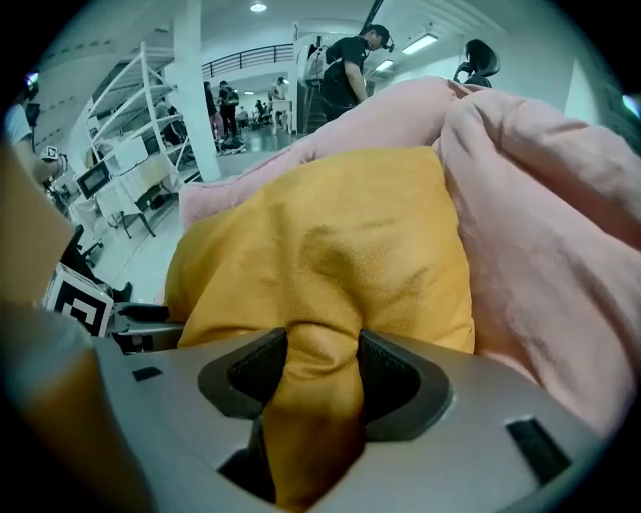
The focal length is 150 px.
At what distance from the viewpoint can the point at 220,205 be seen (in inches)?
12.09

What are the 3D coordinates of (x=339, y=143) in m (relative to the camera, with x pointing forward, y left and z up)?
(0.213, -0.028, 0.185)

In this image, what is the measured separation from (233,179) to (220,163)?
84.05 inches

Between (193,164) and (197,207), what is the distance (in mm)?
2505

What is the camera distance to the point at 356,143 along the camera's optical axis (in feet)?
0.651

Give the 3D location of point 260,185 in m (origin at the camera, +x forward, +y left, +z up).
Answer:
(0.287, 0.126, 0.148)

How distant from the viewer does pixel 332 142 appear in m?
0.220

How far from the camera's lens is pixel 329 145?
224 mm

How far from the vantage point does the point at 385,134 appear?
0.572 ft

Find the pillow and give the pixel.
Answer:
(322, 250)

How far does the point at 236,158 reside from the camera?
65.08 inches

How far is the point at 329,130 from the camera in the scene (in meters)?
0.225

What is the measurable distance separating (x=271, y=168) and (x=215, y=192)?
156 millimetres

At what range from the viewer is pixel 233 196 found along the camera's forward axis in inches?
11.88
